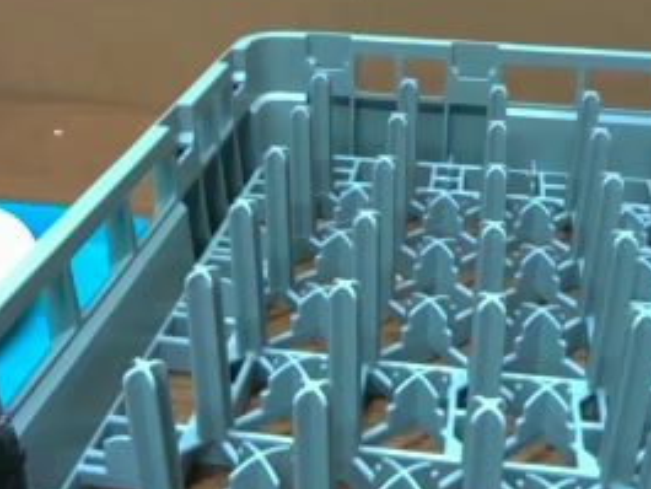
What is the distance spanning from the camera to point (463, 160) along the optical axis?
52.3cm

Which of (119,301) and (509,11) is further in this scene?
(509,11)

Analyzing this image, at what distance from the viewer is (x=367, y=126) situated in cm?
51.8

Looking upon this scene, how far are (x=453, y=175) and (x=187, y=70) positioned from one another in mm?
251

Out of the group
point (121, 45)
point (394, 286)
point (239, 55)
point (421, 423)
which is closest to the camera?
point (421, 423)

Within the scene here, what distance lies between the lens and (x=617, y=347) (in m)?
0.338

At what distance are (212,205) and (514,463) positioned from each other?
22.7 centimetres

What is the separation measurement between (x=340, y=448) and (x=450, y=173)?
0.813 ft

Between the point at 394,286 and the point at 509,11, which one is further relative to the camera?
the point at 509,11

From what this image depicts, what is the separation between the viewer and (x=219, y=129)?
0.460m

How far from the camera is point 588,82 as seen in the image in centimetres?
51.9

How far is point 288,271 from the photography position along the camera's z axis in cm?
41.8

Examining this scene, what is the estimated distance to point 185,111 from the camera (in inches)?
16.20

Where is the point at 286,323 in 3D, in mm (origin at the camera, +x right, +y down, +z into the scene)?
(-19, 39, 410)

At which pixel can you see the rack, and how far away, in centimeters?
(605,340), 34.7 centimeters

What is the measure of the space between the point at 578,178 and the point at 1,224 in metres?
0.332

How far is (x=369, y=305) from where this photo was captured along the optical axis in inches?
14.63

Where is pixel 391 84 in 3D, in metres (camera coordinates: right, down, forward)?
(0.044, -0.105, 0.516)
